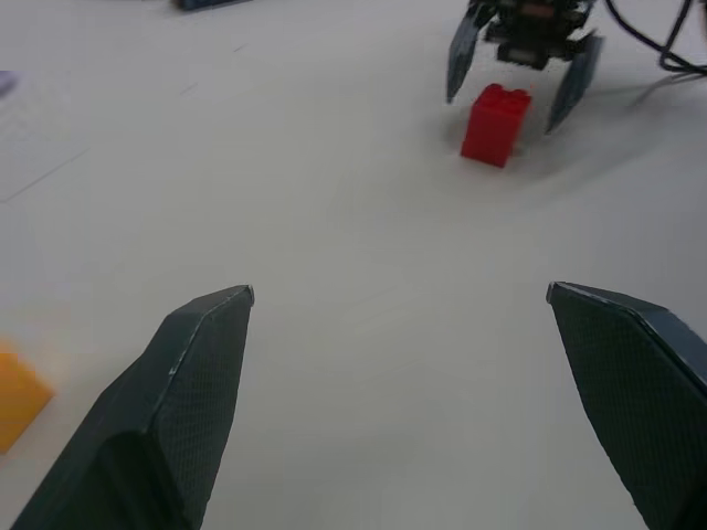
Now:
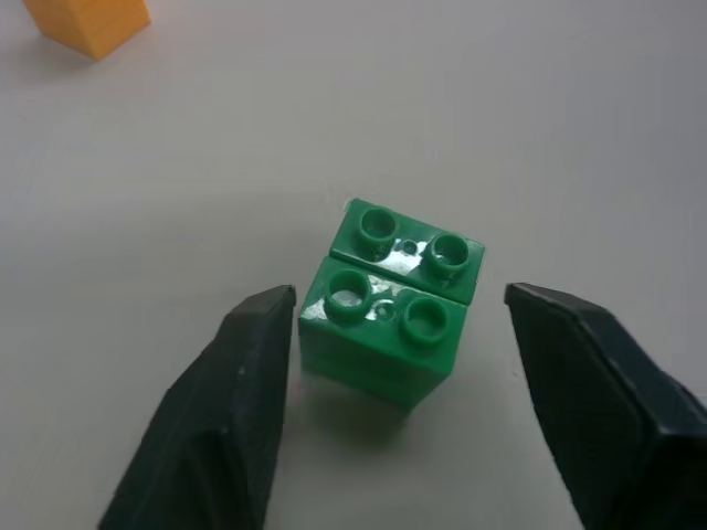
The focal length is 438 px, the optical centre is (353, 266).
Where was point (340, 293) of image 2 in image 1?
moved
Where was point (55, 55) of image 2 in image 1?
out of view
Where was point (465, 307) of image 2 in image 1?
moved
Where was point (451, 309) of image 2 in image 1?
moved
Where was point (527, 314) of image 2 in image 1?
on the gripper
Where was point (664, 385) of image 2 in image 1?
on the gripper
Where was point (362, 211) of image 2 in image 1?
moved
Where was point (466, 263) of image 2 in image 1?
moved
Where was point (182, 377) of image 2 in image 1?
on the gripper
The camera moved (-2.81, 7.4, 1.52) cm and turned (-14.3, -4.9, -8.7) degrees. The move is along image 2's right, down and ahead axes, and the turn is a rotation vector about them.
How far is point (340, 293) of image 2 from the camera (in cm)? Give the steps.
Same point in image 1: it moved, so can't triangulate
Estimated depth ≈ 9.2 cm
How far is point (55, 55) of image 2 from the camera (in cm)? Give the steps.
Same point in image 1: out of view, so can't triangulate
Estimated depth ≈ 15.9 cm
